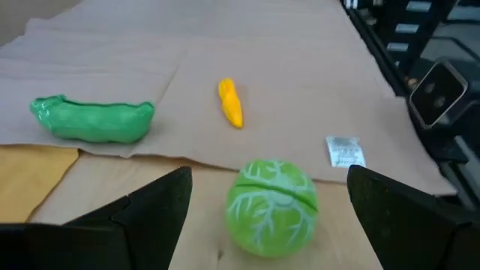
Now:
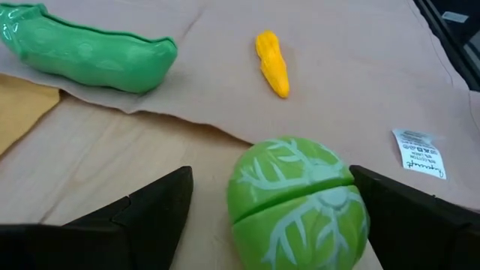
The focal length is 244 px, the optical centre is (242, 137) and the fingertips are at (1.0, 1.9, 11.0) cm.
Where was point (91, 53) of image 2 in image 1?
[97, 121]
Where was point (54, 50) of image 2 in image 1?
[72, 123]
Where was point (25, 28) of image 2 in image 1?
[53, 111]
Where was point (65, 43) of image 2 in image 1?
[79, 117]
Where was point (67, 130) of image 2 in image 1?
[85, 176]
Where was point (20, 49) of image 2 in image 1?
[51, 126]
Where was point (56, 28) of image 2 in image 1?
[72, 107]
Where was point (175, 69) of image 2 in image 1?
[157, 120]
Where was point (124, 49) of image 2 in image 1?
[118, 114]
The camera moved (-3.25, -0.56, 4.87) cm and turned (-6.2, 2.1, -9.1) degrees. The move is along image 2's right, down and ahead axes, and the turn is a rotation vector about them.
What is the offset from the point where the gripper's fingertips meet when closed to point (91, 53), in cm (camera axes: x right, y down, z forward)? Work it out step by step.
In image 1: (97, 121)
Lens distortion: small
With the camera's turn undone = (97, 121) rotated by (6.2, -2.1, 9.1) degrees = (89, 69)
Disparity in y = 69 − 53 = 16 px
Pixels from centre = 69 − 137 = -68 px
Depth = (focal length × move down − pixels from centre × move ahead) / disparity = (244 × (-0.56) − (-68) × 4.87) / 16 = (-136.64 − (-331.16)) / 16 = 194.52 / 16 = 12.2 cm
Right of the camera = (x − centre x) × depth / focal length = (91 − 242) × 12.2 / 244 = -7.5 cm
Down from the camera = (y − centre y) × depth / focal length = (53 − 137) × 12.2 / 244 = -4.2 cm
From the fingertips = (right, down, depth) − fingertips = (-7.5, -4.2, 12.2) − (1.0, 1.9, 11.0) = (-8.5, -6.1, 1.2) cm
Between the fingers? no
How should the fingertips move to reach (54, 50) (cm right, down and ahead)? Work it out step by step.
In image 1: (72, 123)
Lens distortion: small
With the camera's turn undone = (72, 123) rotated by (6.2, -2.1, 9.1) degrees = (62, 67)
Disparity in y = 67 − 50 = 17 px
Pixels from centre = 67 − 137 = -70 px
Depth = (focal length × move down − pixels from centre × move ahead) / disparity = (244 × (-0.56) − (-70) × 4.87) / 17 = (-136.64 − (-340.9)) / 17 = 204.26 / 17 = 12.0 cm
Right of the camera ≈ -9.4 cm
Down from the camera ≈ -4.3 cm
From the fingertips = (right, down, depth) − fingertips = (-9.4, -4.3, 12.0) − (1.0, 1.9, 11.0) = (-10.4, -6.2, 1.0) cm
Between the fingers? no
